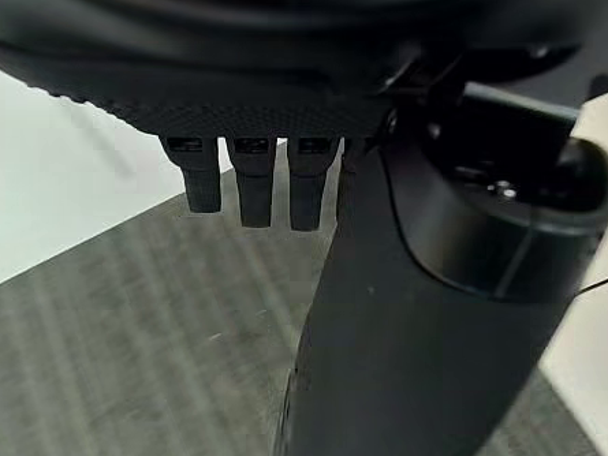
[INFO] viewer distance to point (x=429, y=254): 6.6 cm
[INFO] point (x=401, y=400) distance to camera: 8.0 cm
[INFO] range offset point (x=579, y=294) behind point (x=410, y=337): 39.8 cm
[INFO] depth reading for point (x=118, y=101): 6.6 cm
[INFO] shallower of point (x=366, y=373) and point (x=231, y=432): point (x=366, y=373)
